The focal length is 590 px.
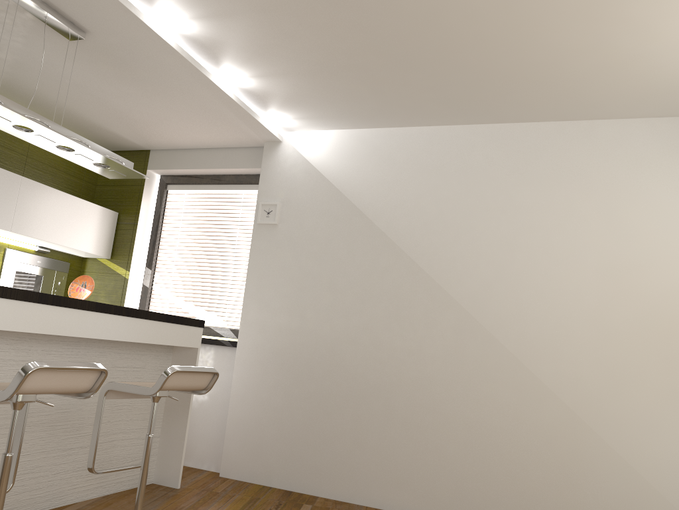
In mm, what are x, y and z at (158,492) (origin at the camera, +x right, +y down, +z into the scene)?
(-1170, 1535, 3809)

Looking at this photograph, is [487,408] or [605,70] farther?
[487,408]

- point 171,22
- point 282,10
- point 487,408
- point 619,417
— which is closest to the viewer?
point 282,10

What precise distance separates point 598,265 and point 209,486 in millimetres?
3034

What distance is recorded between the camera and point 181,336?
3.92 metres

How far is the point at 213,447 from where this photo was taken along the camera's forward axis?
4.64m

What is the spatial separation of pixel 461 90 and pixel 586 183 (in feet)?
3.46

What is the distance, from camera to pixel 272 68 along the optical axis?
3777 mm

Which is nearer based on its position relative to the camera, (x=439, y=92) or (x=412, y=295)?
(x=439, y=92)

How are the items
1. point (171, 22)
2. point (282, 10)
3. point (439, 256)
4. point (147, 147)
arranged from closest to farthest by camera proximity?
1. point (282, 10)
2. point (171, 22)
3. point (439, 256)
4. point (147, 147)

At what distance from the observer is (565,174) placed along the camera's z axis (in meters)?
4.01

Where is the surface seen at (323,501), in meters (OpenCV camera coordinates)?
(-0.11, 1.69, 4.03)

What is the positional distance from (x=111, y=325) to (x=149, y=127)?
214cm

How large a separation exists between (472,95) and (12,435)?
10.4ft

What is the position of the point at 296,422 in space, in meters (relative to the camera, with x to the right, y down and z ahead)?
(-0.32, 1.23, 4.32)

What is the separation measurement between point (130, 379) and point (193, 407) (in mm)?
1101

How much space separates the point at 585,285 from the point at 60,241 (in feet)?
13.1

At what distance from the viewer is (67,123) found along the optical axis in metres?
4.97

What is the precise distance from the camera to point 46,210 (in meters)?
4.66

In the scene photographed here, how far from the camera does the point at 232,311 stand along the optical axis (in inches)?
199

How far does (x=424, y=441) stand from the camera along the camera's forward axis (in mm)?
3983

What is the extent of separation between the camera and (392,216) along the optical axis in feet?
14.4

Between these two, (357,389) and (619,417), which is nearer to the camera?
(619,417)
